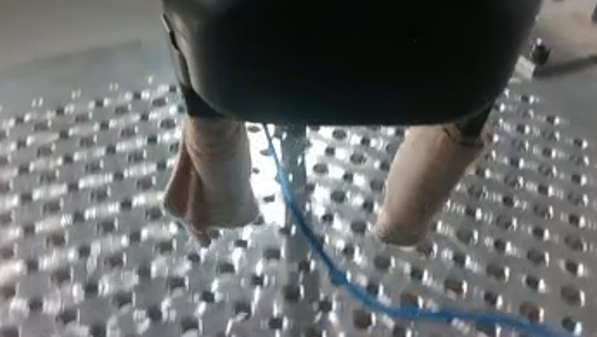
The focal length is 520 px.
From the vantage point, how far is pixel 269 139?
0.876ft

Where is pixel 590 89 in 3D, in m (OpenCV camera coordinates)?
(0.168, -0.046, 0.306)

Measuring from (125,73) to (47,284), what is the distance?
0.477 feet

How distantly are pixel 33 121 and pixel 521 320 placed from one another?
246mm

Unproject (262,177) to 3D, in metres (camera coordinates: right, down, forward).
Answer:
(-0.017, 0.004, 0.247)

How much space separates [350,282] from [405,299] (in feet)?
0.072

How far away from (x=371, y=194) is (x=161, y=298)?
0.102 meters

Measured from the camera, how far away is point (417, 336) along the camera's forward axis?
0.621ft

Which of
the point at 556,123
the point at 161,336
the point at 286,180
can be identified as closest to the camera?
the point at 161,336

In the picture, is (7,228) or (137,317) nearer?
(137,317)

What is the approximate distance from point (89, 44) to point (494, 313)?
276mm

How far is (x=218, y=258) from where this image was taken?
0.695 feet

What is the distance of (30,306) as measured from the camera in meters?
0.193

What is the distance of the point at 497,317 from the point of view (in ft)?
0.642

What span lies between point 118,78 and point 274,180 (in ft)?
0.401

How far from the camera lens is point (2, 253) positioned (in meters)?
0.210

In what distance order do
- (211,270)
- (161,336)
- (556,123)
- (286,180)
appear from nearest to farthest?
(161,336) < (211,270) < (286,180) < (556,123)

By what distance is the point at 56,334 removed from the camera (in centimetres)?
18.5

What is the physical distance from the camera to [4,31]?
336mm

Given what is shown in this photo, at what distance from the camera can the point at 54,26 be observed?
0.343 m

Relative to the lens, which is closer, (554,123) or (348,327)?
(348,327)

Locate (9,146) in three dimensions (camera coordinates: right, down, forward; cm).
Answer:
(-14.2, -1.1, 25.8)

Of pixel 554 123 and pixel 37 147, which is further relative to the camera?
pixel 554 123
